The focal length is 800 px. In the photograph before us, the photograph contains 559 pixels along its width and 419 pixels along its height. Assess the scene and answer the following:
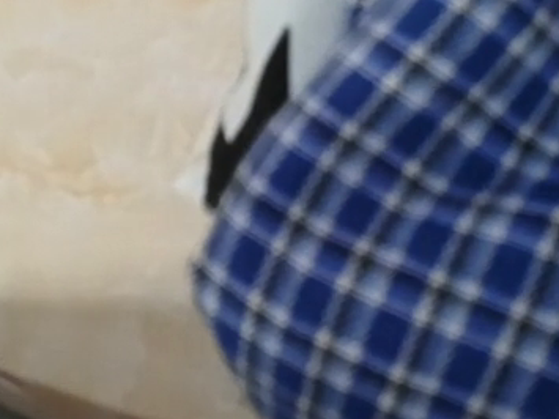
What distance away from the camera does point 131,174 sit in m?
0.141

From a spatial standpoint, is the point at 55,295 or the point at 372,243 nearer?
the point at 372,243

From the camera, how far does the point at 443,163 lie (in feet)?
0.239

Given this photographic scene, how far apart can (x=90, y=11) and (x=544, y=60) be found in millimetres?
98

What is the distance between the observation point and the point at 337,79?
7.1 centimetres

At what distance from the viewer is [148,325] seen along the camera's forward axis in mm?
138

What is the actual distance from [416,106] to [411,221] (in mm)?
10

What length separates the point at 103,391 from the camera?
0.140 meters

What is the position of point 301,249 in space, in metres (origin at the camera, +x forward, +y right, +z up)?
(0.073, 0.002, -0.004)

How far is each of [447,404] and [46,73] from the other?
107 mm

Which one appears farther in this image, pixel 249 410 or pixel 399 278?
pixel 249 410

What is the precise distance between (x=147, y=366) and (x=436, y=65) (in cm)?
8.8

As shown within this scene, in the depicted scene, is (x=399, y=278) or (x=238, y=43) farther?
(x=238, y=43)

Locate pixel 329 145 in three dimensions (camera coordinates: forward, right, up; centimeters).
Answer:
(7.2, 0.5, 0.6)

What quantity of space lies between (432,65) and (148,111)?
0.266 ft

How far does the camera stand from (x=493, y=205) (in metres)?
0.070

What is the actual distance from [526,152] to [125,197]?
84 millimetres

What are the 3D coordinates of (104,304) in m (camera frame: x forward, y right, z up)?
(0.141, -0.031, -0.017)

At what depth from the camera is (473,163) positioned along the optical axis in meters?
0.073

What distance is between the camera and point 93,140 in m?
0.143

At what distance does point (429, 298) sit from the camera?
0.225 ft
